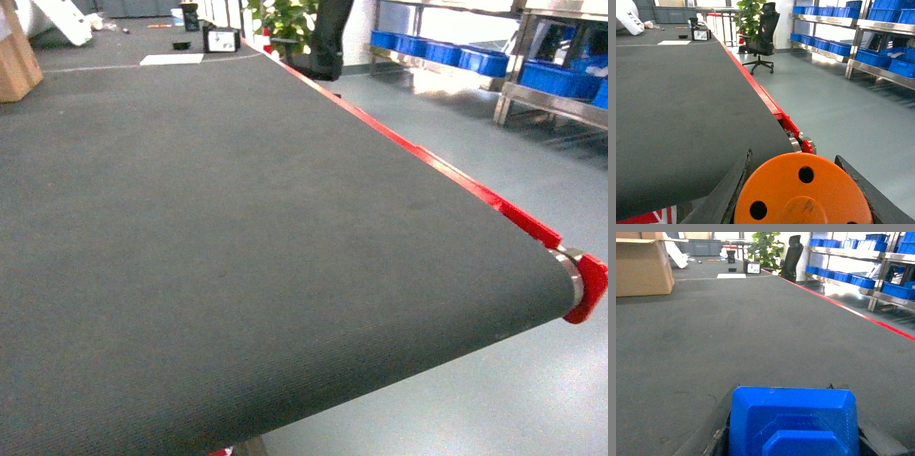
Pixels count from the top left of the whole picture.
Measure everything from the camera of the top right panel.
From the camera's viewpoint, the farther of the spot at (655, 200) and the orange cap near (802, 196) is the spot at (655, 200).
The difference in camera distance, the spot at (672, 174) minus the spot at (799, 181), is 307 millimetres.
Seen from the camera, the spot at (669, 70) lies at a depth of 918 millimetres.
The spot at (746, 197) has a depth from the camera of 64 millimetres.
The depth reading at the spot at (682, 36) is 1665 millimetres.
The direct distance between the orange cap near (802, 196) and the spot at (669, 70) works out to 1004 millimetres.
